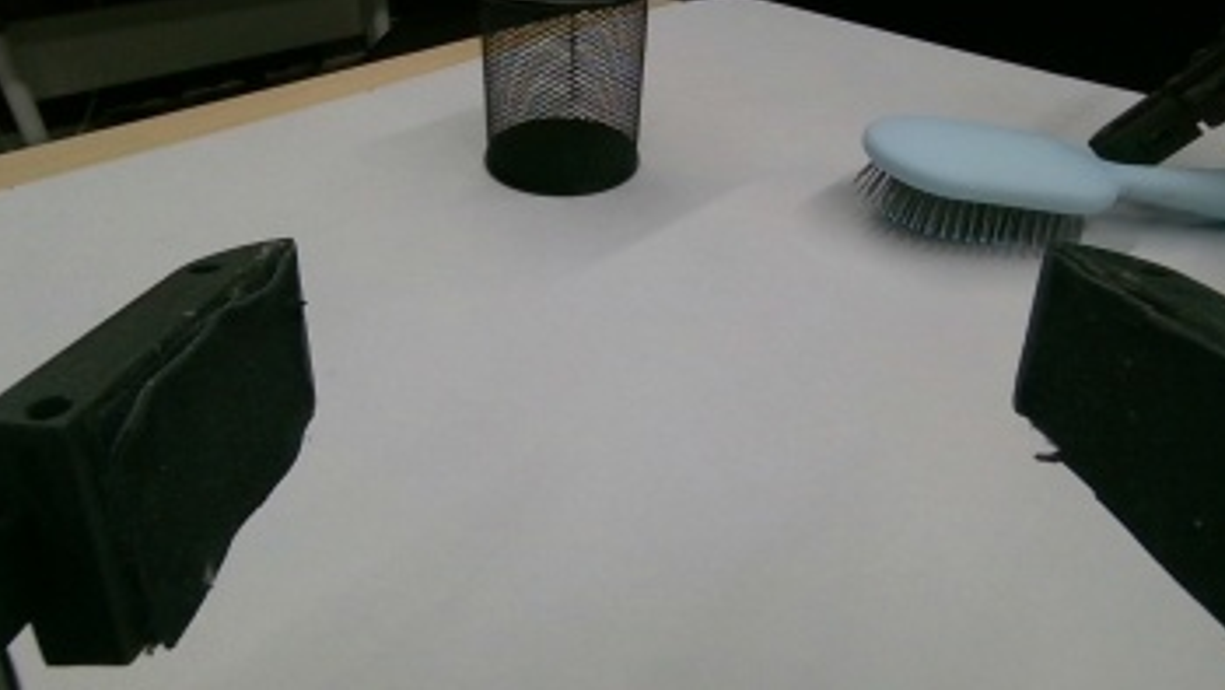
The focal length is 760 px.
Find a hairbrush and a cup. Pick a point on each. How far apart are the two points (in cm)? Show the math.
Hairbrush: at (967, 183), depth ≈ 34.3 cm
Cup: at (568, 155), depth ≈ 37.2 cm
Difference in the image plane ≈ 18.3 cm
Depth difference = 37.2 − 34.3 = 2.9 cm
Distance = √(difference in the image plane² + depth difference²) = √(18.3² + 2.9²) = 18.5 cm
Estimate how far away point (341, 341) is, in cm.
28.6
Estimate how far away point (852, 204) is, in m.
0.390
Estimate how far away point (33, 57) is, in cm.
136.9
